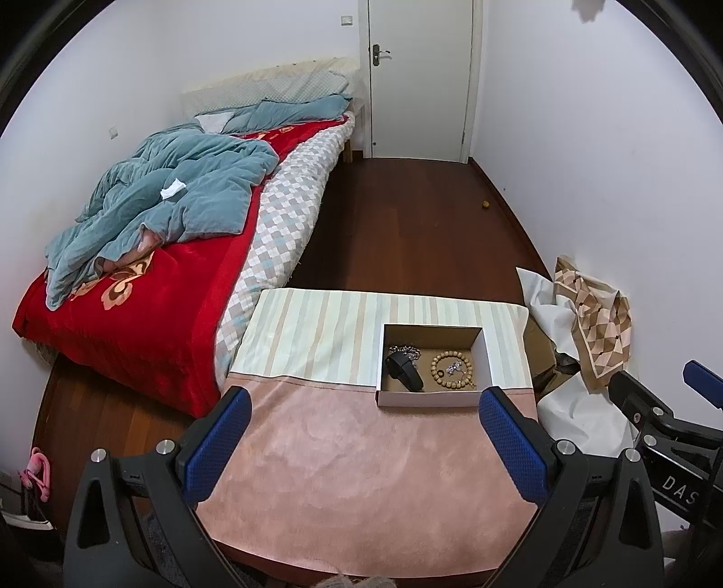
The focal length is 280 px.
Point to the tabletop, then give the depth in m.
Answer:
(343, 461), 0.383 m

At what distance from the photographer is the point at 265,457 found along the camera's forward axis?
38.1 centimetres

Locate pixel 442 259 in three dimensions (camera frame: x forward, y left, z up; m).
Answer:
(1.335, -0.392, 0.237)

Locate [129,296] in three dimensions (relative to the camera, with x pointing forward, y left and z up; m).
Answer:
(0.536, 0.614, 0.026)

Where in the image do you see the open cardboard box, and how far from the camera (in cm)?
[433, 398], 39.6 cm

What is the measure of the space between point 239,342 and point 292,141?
43.83 inches

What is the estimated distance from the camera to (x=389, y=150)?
2.170 meters

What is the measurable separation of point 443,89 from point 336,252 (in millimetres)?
1691

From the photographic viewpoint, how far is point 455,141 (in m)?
2.036

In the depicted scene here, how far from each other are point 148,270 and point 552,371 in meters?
1.257

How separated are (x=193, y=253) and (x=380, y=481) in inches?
26.74

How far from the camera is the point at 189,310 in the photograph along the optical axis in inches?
19.68

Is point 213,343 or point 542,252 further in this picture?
point 542,252

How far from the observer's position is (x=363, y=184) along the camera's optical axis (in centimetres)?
186.6

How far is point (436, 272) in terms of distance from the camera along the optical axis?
1.274m

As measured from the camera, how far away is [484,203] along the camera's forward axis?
1667mm

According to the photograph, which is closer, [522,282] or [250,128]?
[522,282]

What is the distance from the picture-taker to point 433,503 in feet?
1.092

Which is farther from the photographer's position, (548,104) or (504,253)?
(504,253)
